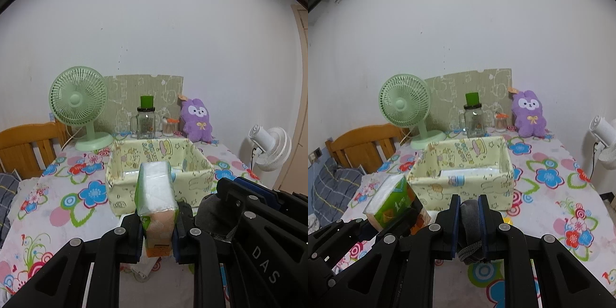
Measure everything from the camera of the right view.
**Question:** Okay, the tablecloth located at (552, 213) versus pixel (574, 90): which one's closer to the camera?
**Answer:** The tablecloth located at (552, 213) is nearer.

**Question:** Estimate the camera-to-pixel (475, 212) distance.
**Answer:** Roughly 103 millimetres from the viewpoint.

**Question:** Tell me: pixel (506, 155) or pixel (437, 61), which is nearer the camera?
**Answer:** Looks like pixel (506, 155).

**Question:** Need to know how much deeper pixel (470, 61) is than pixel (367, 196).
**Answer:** Around 185 millimetres, I think.

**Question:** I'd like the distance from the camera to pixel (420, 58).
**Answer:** Pixel (420, 58) sits about 572 millimetres away.

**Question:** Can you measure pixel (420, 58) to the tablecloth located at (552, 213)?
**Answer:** 769 millimetres or so.

